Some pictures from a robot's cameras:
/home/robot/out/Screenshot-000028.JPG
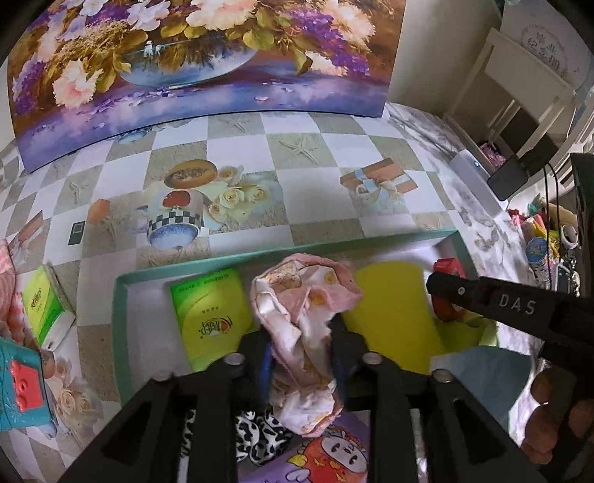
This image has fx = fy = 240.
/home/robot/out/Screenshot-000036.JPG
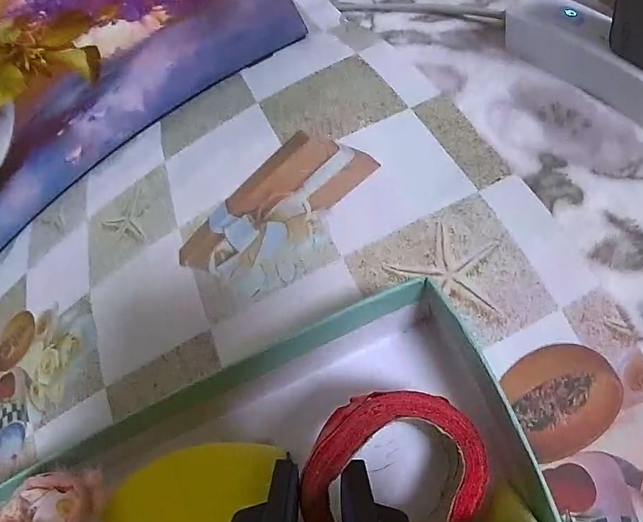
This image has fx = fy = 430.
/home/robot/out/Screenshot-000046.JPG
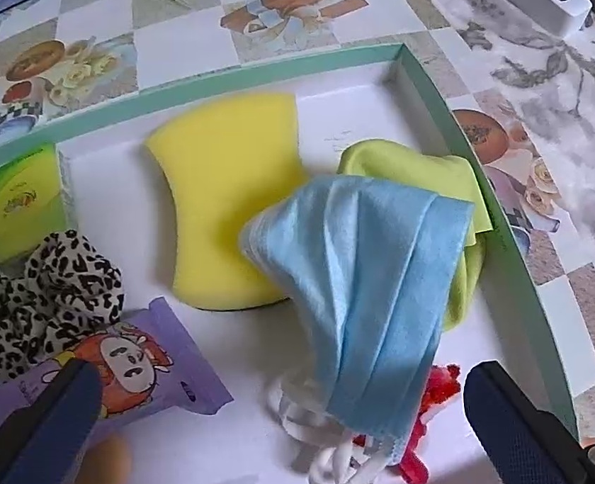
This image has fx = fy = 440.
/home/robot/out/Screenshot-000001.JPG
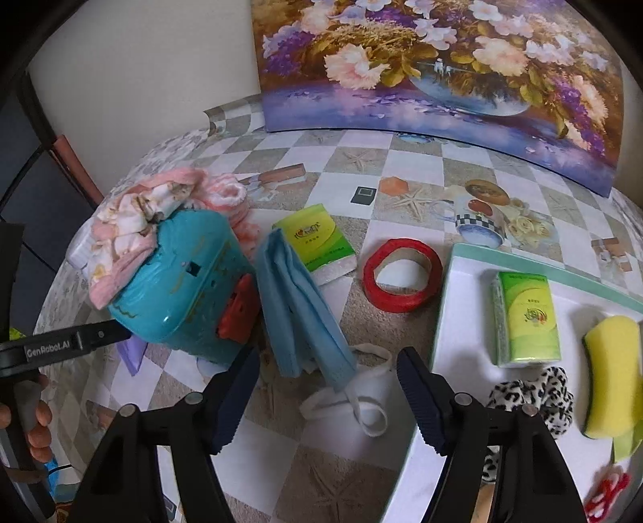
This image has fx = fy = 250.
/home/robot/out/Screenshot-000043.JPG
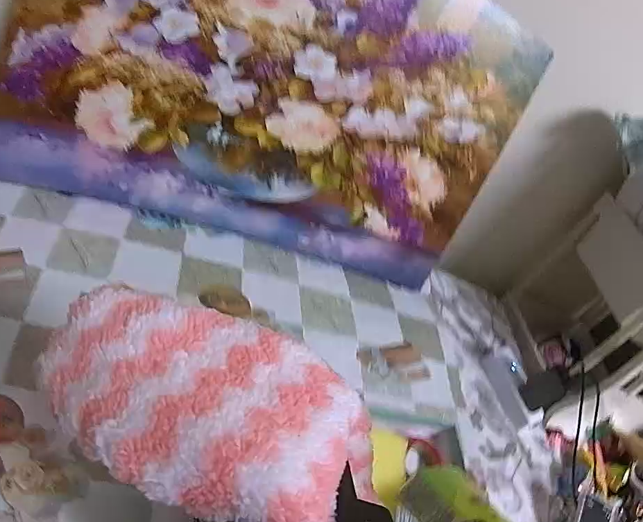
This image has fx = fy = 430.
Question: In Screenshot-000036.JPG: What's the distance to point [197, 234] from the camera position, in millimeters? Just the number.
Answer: 213

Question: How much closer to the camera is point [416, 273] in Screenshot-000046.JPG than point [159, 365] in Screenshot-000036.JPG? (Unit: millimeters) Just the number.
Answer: 69

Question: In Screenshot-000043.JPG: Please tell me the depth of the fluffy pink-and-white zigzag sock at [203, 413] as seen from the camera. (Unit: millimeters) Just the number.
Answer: 83

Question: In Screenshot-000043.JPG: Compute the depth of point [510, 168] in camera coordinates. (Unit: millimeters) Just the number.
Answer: 598

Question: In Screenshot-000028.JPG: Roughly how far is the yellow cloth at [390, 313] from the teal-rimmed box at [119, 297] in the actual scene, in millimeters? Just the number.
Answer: 180

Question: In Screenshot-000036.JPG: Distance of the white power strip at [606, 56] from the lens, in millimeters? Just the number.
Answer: 165

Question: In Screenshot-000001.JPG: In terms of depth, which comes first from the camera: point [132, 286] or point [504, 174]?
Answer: point [132, 286]

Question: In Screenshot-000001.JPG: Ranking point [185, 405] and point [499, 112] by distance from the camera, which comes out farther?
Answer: point [499, 112]

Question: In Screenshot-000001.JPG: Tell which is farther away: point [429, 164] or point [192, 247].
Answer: point [429, 164]

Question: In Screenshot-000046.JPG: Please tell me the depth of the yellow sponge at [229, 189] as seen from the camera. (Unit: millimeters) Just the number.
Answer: 185

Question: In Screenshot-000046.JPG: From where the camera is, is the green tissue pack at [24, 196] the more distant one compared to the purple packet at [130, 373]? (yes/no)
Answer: yes

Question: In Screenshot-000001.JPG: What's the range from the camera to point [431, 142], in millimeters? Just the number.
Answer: 265

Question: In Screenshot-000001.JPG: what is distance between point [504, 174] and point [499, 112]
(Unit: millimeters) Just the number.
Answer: 93

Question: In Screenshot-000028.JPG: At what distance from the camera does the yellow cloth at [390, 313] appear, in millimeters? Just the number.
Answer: 141

